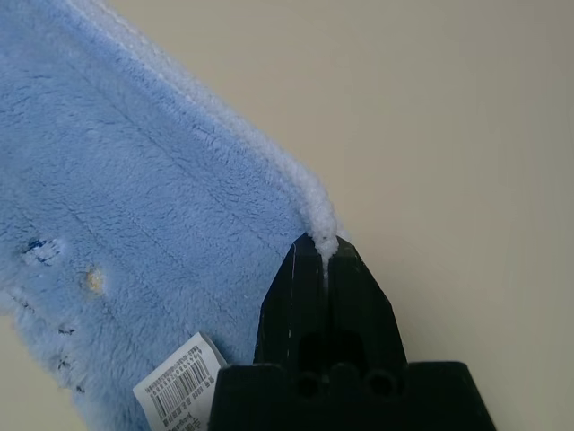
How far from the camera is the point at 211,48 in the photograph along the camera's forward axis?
0.582 ft

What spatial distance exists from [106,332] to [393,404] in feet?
0.316

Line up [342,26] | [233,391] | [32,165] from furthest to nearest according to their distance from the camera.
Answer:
[342,26]
[32,165]
[233,391]

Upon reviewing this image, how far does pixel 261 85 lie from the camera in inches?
6.91

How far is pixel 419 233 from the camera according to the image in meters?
0.165

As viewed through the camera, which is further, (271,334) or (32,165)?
(32,165)

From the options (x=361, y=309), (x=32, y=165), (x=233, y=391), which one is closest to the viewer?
(x=233, y=391)

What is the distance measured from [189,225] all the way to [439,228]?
117 mm

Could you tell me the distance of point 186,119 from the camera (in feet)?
0.475

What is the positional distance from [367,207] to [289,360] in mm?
102

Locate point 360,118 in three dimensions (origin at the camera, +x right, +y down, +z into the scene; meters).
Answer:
(0.041, -0.051, 0.183)

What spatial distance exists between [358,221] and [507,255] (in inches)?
3.17

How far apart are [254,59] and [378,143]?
0.077 meters

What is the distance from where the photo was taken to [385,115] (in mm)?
189

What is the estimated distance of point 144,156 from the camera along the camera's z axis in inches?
5.54

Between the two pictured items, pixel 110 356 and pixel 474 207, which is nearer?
pixel 110 356

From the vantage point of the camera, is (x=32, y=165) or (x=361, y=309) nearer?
(x=361, y=309)

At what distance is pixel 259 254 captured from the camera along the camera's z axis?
13.1 centimetres

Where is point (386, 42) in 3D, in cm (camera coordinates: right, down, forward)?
(6.3, -10.6, 21.3)

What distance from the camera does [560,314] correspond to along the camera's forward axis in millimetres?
168

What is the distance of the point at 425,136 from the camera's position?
0.191 meters

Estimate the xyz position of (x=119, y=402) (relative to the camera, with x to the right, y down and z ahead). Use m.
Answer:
(-0.051, 0.058, 0.109)

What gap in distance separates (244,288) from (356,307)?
50 millimetres
